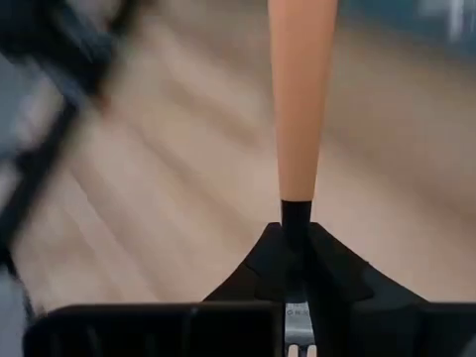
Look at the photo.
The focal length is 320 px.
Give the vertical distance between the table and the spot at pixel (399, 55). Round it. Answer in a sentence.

It's 0 in up.

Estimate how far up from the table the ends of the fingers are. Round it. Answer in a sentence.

The tips are 7 in up.

